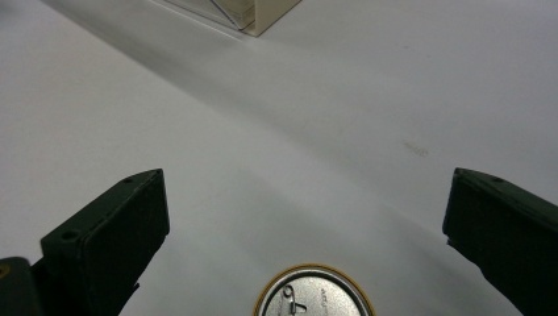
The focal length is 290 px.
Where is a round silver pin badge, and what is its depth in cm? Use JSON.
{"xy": [311, 291], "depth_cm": 10.6}
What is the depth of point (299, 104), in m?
0.158
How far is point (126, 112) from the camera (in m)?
0.174
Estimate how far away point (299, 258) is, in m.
0.114
